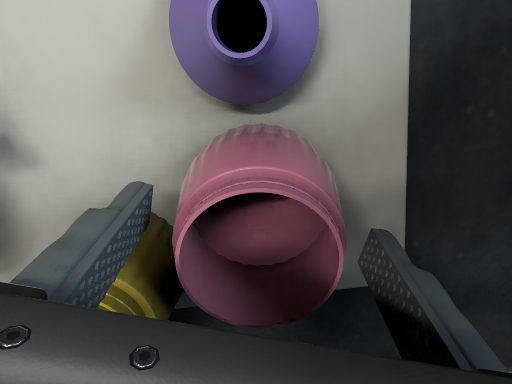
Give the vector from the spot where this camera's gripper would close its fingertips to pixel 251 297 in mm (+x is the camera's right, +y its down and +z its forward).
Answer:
(-4, 33, 1)

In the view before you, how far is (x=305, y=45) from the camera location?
0.14m

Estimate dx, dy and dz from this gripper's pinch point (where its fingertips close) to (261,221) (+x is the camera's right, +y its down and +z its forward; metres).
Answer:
(0.001, 0.000, 0.021)

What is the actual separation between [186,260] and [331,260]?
5.9 cm

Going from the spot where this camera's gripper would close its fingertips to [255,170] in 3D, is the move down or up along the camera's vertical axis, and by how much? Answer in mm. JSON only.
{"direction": "up", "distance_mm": 23}

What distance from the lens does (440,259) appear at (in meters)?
0.21

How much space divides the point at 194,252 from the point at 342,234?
6.7 cm

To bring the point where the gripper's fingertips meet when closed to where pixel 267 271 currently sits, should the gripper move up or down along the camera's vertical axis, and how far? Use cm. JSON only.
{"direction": "down", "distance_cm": 2.7}

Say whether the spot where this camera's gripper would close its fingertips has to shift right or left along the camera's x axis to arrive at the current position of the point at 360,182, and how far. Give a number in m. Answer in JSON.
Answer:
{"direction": "right", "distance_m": 0.055}

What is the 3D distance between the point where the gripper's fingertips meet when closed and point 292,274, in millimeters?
33

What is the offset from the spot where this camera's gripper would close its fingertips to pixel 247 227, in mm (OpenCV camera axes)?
(-7, 3, 23)

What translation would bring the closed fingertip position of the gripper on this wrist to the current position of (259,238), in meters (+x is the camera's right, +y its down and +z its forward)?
(0.000, 0.010, 0.025)

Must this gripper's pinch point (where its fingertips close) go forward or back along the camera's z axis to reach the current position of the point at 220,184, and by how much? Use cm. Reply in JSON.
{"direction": "back", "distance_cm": 2.8}

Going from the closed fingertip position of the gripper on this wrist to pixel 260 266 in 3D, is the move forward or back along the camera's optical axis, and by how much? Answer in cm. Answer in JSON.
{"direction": "forward", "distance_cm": 3.1}

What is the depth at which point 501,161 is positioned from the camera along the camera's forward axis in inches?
7.19

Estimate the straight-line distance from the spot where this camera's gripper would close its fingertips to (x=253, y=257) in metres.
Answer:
0.04

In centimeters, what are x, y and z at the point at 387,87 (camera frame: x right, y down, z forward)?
(6.3, -5.0, 16.0)

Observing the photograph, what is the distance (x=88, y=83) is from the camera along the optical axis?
0.16 meters

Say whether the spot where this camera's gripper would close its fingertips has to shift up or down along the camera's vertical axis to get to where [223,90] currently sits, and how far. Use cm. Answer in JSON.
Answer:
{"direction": "up", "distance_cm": 5.8}

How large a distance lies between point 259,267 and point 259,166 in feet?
0.26
